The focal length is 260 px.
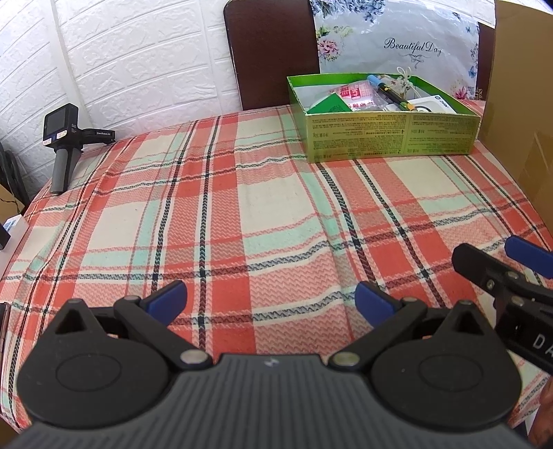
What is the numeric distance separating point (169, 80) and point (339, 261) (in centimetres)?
49.0

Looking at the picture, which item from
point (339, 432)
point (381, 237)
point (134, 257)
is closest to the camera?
point (339, 432)

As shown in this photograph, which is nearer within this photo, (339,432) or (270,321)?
(339,432)

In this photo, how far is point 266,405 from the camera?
45 mm

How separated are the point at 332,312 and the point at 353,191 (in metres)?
0.147

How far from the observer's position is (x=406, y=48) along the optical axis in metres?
0.416

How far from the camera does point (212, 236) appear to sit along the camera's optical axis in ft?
0.842

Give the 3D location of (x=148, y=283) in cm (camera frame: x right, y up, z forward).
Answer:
(-11.5, -5.7, 22.3)

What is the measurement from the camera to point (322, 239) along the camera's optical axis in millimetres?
221

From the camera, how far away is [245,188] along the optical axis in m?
0.300

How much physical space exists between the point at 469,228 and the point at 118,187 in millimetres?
469

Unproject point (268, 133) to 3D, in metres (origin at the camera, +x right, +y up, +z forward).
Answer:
(-0.002, 0.143, 0.397)

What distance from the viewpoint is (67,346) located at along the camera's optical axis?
5.1 cm

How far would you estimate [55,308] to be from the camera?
0.200 metres

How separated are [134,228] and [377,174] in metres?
0.299

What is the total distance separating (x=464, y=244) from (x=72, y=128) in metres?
0.591

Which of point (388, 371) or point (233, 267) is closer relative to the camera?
point (388, 371)

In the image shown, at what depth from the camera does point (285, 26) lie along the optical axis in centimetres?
38.8

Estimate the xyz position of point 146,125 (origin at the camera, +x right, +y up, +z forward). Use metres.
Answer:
(-0.281, 0.223, 0.513)

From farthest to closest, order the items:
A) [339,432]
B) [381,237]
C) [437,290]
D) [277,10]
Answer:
[277,10], [381,237], [437,290], [339,432]

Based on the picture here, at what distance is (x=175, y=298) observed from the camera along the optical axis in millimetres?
122

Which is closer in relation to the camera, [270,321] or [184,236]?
[270,321]

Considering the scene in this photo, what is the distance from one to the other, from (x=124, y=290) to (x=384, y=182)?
30.6 centimetres
